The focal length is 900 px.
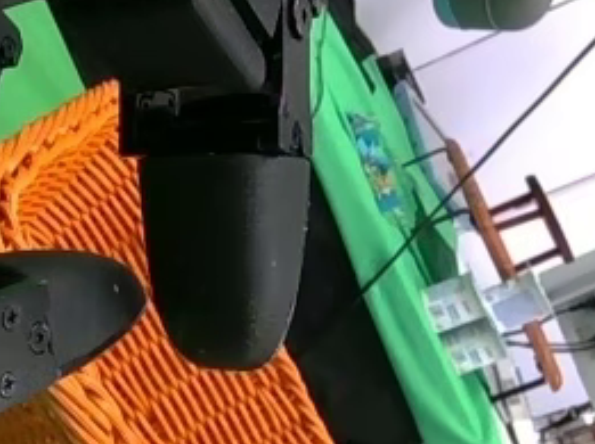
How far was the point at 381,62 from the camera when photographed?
174.6 centimetres

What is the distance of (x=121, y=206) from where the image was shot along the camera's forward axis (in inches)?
16.73

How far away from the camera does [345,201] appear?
0.930 meters

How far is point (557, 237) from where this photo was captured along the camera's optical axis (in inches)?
47.80

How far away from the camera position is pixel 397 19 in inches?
77.14

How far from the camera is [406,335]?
0.965 metres

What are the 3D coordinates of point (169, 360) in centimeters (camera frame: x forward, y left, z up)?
(44.3, 6.4, -6.9)

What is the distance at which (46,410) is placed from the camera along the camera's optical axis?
246mm

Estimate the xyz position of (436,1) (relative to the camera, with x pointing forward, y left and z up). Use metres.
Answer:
(1.550, -0.233, 0.377)

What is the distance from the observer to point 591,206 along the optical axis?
2.155m

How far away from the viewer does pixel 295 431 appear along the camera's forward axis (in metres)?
0.471
